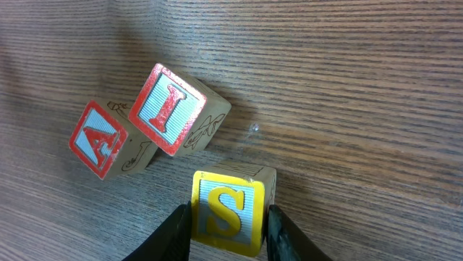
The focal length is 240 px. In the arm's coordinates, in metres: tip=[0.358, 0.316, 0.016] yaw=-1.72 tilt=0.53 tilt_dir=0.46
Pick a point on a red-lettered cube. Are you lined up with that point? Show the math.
Red-lettered cube: at (110, 145)
Where the gripper would land: (228, 216)
Gap right in the picture ≈ -0.058 m
Gap up in the picture ≈ 0.028 m
Picture right, in the arm's axes = (cos(yaw), sin(yaw)) = (cos(-1.72), sin(-1.72)) = (-0.149, -0.989)
Picture up, in the arm's axes = (-sin(yaw), cos(yaw)) = (0.989, -0.149)
Move = gap right * picture right + gap up * picture up = -0.058 * (-0.149, -0.989) + 0.028 * (0.989, -0.149) = (0.036, 0.053) m
Goal = tip + move = (0.358, 0.316) + (0.036, 0.053) = (0.394, 0.369) m
Length of the move = sqrt(0.036^2 + 0.053^2) = 0.064 m
Lined up (within 0.02 m)? 0.064 >= 0.02, so no
